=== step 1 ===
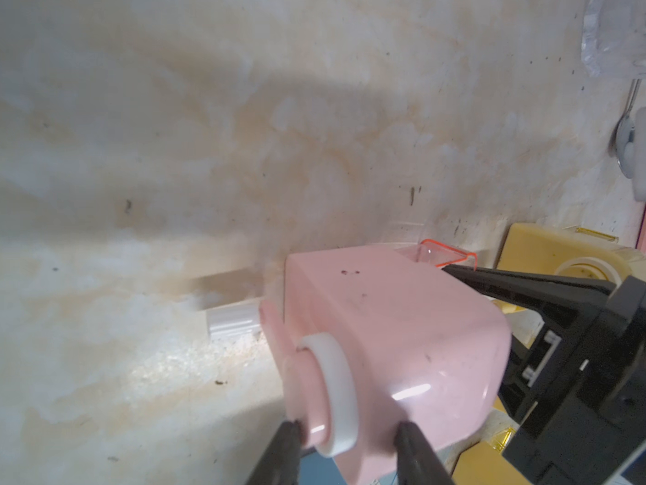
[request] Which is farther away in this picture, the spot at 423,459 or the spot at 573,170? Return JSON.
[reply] {"answer": "spot at 573,170"}
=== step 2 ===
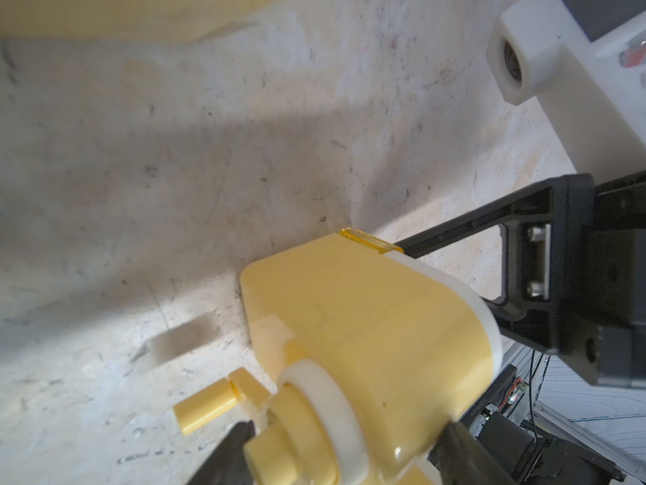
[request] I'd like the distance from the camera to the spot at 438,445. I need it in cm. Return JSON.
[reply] {"answer_cm": 8.7}
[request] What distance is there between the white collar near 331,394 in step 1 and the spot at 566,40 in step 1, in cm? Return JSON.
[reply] {"answer_cm": 25.1}
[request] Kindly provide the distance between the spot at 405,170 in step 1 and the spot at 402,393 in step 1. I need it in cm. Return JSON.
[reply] {"answer_cm": 10.9}
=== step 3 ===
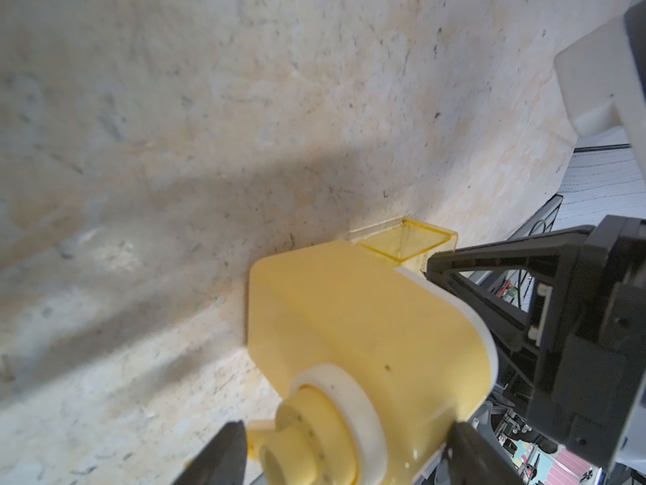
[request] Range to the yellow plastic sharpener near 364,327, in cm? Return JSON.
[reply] {"answer_cm": 9.0}
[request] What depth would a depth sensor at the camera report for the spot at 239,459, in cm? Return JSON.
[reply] {"answer_cm": 8.6}
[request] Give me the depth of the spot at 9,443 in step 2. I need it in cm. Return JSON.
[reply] {"answer_cm": 9.3}
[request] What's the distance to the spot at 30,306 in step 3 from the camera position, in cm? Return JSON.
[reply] {"answer_cm": 7.7}
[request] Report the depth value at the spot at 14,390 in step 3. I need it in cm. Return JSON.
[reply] {"answer_cm": 8.2}
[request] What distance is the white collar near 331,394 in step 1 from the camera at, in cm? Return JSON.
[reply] {"answer_cm": 8.4}
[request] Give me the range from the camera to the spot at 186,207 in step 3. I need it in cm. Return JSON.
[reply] {"answer_cm": 9.4}
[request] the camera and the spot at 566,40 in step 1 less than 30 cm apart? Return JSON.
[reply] {"answer": true}
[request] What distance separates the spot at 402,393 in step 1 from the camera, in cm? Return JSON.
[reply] {"answer_cm": 8.4}
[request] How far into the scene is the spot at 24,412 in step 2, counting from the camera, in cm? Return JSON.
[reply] {"answer_cm": 9.3}
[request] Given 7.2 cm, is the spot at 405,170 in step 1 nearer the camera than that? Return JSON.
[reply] {"answer": false}
